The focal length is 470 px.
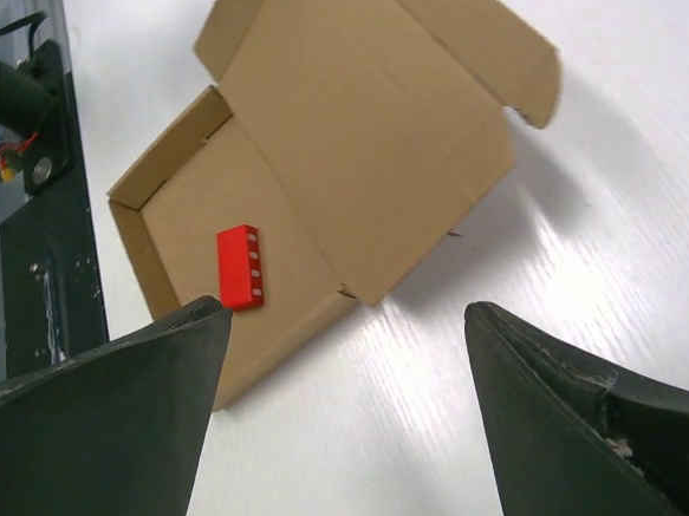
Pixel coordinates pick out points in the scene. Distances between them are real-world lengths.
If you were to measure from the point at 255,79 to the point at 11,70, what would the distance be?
13.24 inches

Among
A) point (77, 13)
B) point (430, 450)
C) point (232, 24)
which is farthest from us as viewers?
point (77, 13)

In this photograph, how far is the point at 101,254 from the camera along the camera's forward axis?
428 millimetres

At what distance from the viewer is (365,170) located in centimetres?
25.3

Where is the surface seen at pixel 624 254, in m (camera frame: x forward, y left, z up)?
(0.240, -0.147, 0.002)

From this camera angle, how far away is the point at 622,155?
0.251 m

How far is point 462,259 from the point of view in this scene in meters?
0.277

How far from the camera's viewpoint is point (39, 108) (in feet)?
1.638

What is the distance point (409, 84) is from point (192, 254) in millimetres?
226

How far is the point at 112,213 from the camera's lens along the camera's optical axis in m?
0.391

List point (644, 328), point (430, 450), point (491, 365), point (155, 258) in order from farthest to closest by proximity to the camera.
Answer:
point (155, 258) > point (430, 450) > point (644, 328) > point (491, 365)

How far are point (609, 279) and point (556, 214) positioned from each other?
1.78 inches

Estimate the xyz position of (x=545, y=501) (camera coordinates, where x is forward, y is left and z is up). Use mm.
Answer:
(89, -39, -47)

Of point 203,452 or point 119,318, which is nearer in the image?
point 203,452

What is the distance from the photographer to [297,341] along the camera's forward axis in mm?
298

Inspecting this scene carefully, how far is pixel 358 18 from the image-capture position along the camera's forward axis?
25.4 centimetres

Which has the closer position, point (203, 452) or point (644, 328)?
point (644, 328)

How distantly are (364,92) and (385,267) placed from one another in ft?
0.318

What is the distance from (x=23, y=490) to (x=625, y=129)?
11.59 inches

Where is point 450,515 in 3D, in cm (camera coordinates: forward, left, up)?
(24.9, -5.7, -13.8)

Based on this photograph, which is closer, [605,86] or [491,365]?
[491,365]

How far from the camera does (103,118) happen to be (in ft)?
1.573

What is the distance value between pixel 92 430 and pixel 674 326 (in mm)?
251
